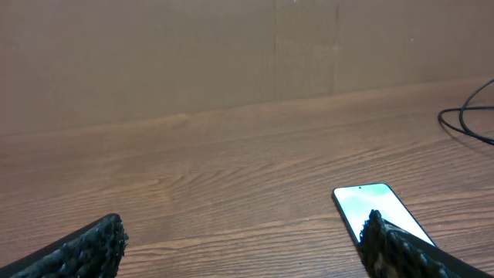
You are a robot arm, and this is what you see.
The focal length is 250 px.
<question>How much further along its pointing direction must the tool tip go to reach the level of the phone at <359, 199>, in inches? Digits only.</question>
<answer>7.0</answer>
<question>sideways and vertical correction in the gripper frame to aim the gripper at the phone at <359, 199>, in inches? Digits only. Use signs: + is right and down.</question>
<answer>[5.5, 5.3]</answer>
